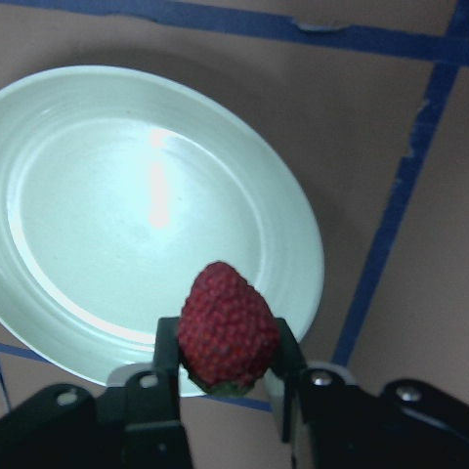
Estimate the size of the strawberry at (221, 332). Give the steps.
Actual span ≈ 3.2 cm
Opposite edges: (187, 300), (264, 372)
Span in the image = √((264 - 187)² + (372 - 300)²) = 105 px
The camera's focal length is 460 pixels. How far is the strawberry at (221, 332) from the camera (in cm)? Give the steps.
Depth = focal length × actual span / span in the image = 460 × 3.2 / 105 = 14.0 cm
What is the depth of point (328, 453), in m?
0.079
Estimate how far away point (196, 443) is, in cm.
34.5
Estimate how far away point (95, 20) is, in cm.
19.9
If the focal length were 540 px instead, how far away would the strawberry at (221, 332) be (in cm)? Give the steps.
Depth = focal length × actual span / span in the image = 540 × 3.2 / 105 = 16.5 cm
